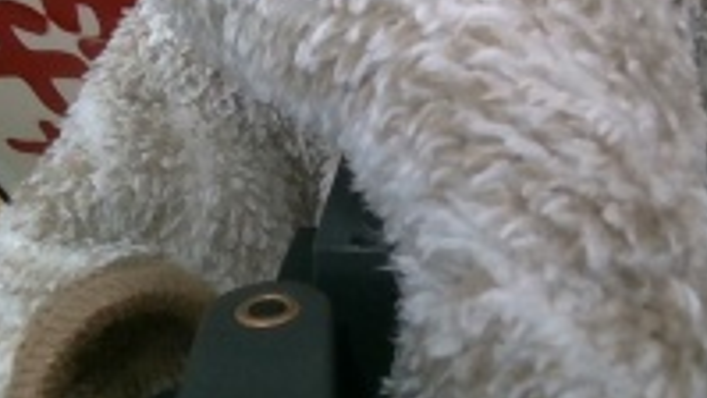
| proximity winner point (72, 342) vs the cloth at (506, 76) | the cloth at (506, 76) |
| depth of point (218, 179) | 11.2 cm |
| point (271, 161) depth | 11.1 cm |
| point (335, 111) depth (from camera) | 7.9 cm |
